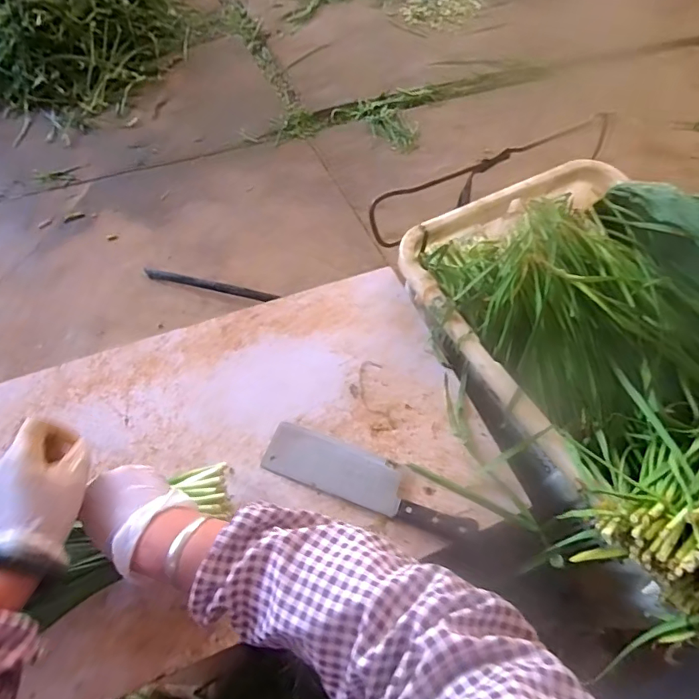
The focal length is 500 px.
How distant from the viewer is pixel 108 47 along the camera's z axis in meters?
1.65

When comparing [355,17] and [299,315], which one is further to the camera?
[355,17]

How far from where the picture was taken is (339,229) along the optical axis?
1287 mm

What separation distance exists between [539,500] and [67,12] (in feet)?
6.62

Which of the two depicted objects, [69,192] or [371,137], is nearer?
[69,192]

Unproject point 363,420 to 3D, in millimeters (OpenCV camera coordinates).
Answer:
(18, 96, 675)

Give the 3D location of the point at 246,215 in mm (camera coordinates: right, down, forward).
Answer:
(-278, -360, 1306)

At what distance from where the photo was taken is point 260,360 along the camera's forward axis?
27.51 inches

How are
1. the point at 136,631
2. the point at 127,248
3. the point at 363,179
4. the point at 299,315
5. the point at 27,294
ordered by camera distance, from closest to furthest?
the point at 136,631 → the point at 299,315 → the point at 27,294 → the point at 127,248 → the point at 363,179

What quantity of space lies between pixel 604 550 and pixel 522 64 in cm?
166.6

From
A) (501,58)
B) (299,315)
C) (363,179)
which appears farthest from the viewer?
(501,58)

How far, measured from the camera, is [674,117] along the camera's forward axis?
1.70m

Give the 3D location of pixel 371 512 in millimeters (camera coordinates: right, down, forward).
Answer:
(26, 199, 614)

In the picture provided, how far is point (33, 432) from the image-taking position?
408 mm

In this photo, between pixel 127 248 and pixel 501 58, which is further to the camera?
pixel 501 58

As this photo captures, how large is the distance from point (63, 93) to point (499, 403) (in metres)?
1.69

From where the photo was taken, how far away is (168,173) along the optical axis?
4.557 ft

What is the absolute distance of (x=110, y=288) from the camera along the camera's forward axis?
1154 millimetres

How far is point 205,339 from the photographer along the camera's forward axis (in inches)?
28.10

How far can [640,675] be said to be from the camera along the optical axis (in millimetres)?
543

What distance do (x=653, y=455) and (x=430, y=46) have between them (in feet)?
5.62

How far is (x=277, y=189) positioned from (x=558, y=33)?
1241 mm

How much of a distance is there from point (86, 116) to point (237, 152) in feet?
1.75
